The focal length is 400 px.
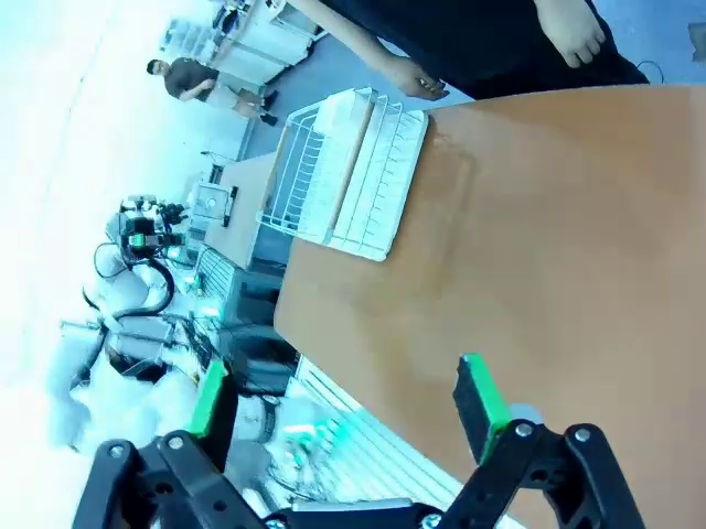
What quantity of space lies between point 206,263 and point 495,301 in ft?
7.545

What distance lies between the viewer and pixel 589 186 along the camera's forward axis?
17.59 inches

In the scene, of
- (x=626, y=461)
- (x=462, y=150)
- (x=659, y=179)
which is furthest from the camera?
(x=462, y=150)

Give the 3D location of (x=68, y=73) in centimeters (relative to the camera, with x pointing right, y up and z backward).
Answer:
(-364.2, 254.7, -371.5)

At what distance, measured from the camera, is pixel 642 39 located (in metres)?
0.996

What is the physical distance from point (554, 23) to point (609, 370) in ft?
1.560

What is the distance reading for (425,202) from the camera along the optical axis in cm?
71.5

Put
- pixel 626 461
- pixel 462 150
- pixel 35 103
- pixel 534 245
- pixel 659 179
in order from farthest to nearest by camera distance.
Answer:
1. pixel 35 103
2. pixel 462 150
3. pixel 534 245
4. pixel 659 179
5. pixel 626 461

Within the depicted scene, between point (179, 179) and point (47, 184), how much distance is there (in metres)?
1.859

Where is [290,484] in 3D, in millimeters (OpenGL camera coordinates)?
(-173, -583, -983)

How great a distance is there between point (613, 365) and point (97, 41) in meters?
5.812

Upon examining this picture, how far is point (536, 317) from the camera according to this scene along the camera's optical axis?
1.574 ft

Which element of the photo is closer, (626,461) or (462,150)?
(626,461)

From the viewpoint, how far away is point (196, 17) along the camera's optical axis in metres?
4.245

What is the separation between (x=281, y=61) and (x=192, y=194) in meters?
2.955

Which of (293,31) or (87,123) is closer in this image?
(293,31)

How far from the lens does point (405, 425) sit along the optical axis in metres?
0.628

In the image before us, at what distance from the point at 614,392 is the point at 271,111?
5.348 metres

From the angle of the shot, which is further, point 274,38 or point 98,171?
point 98,171

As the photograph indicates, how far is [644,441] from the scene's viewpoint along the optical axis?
12.57 inches

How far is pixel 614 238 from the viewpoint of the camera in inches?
16.04

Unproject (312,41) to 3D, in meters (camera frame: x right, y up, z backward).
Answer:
(-0.459, 2.599, -3.970)

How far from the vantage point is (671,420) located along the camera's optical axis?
0.300 metres
